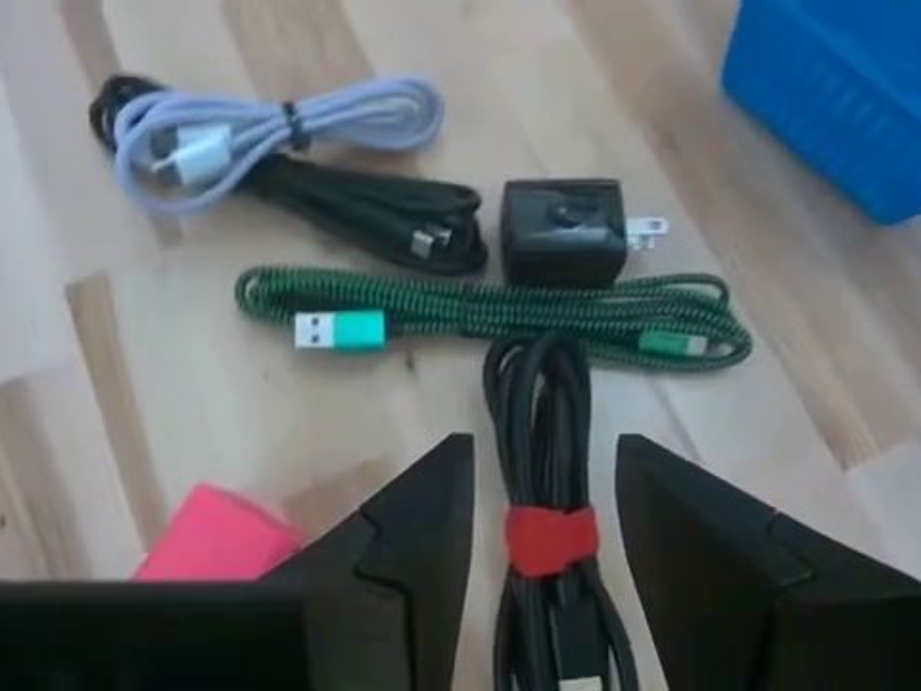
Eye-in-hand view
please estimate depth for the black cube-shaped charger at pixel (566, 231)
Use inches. Depth: 8.0in.
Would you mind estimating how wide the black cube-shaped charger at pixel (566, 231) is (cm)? 4.1cm, roughly.
